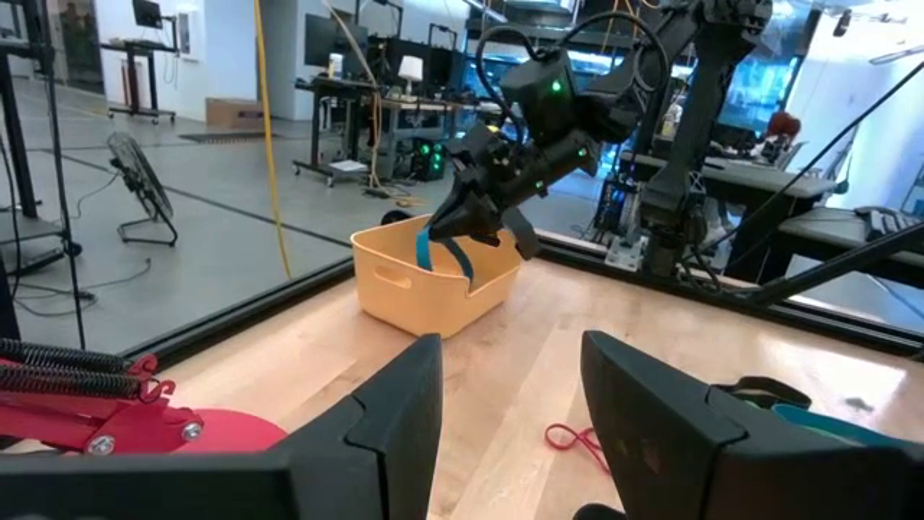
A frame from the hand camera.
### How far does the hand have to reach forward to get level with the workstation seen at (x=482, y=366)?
Approximately 11.1 in.

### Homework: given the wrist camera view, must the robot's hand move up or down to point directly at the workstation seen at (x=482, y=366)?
Down, in its own frame.

